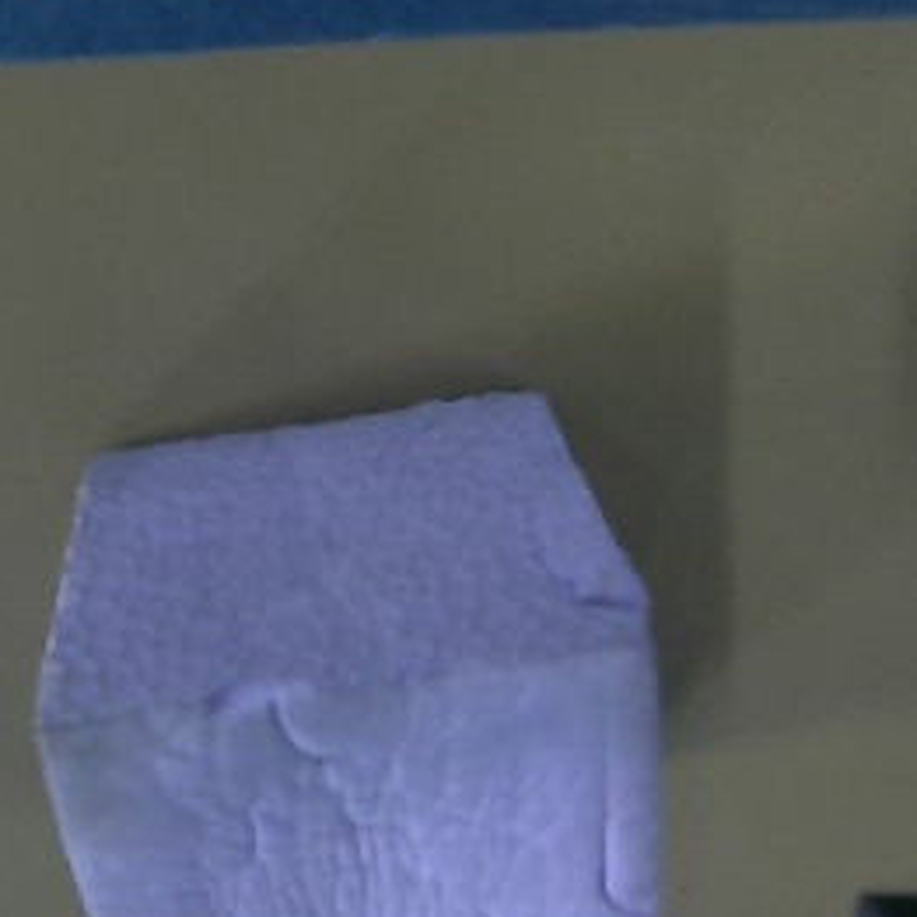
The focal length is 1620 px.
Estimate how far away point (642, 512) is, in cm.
20.8
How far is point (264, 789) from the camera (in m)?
0.15
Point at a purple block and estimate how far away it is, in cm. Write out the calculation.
Location: (369, 789)
Edge pixels: (53, 817), (659, 757)
Apparent size = √((659 − 53)² + (817 − 757)²) = 609 px
True size ≈ 5.8 cm
Distance from the camera = focal length × true size / apparent size = 1620 × 5.8 / 609 = 15.4 cm
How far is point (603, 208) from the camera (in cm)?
19.2
